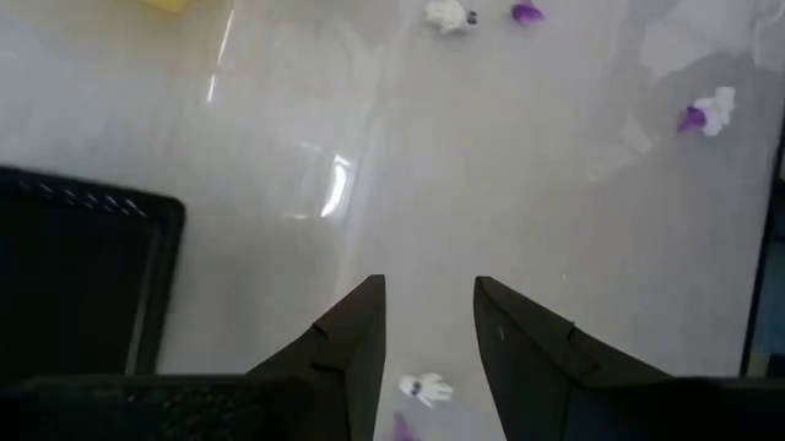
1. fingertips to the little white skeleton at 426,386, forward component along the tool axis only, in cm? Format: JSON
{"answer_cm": 10.6}
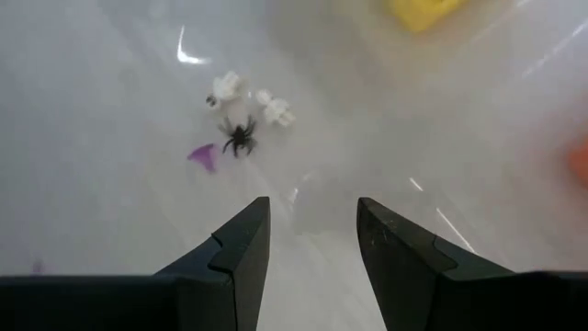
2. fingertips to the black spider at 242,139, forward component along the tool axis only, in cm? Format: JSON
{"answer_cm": 13.5}
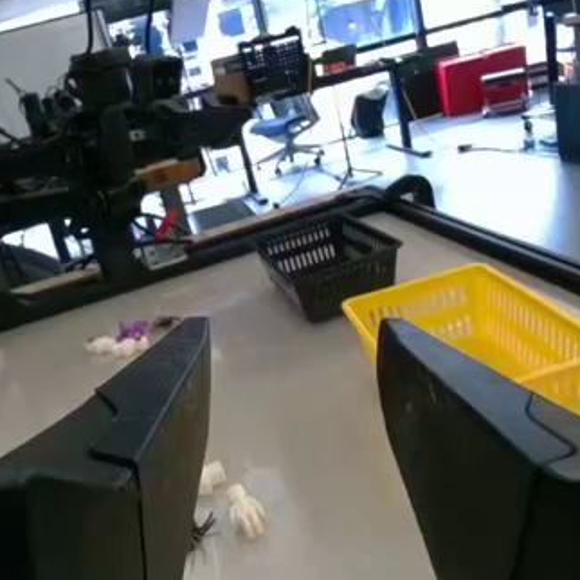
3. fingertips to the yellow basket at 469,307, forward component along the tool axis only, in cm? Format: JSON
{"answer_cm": 30.2}
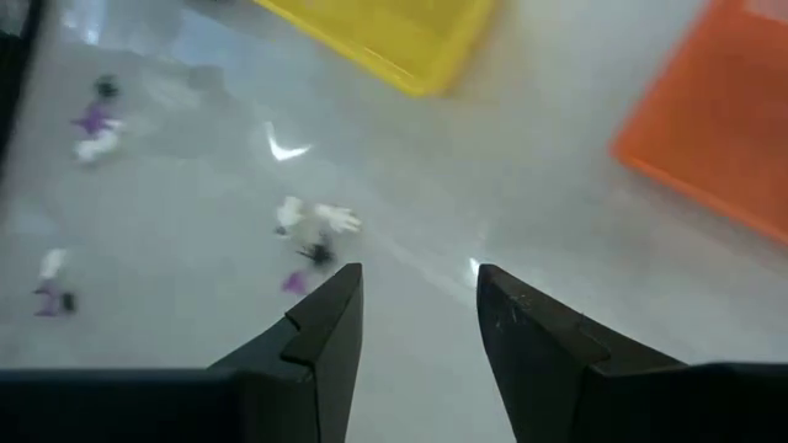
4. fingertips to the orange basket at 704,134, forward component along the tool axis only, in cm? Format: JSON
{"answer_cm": 12.5}
